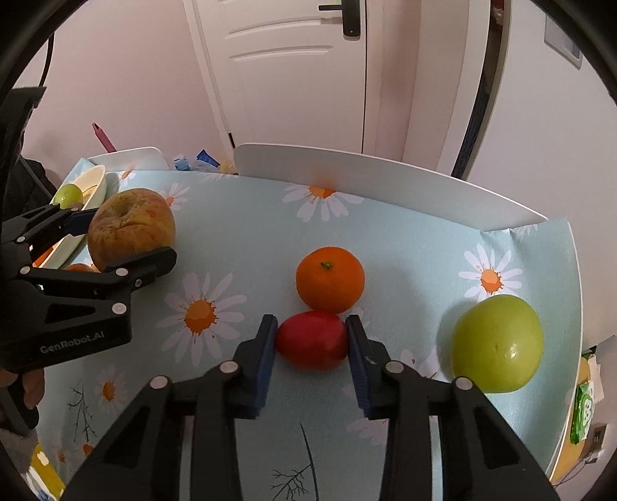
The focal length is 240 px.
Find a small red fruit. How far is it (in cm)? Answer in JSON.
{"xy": [311, 339], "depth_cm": 10.3}
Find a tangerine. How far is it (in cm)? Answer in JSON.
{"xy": [330, 279], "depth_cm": 11.2}
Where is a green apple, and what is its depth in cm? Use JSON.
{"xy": [497, 342], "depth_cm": 7.2}
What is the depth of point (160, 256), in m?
0.121
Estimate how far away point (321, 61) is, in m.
0.694
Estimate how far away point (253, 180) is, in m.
0.194
